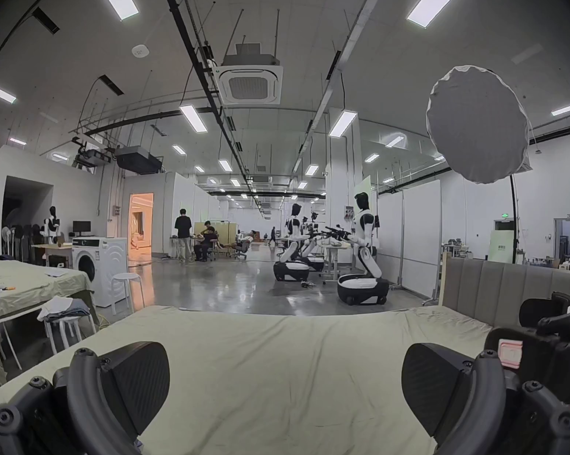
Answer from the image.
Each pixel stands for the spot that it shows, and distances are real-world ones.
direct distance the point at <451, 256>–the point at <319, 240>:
4.23 m.
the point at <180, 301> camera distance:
2.67 m.
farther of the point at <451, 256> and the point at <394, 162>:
The point at <394, 162>.
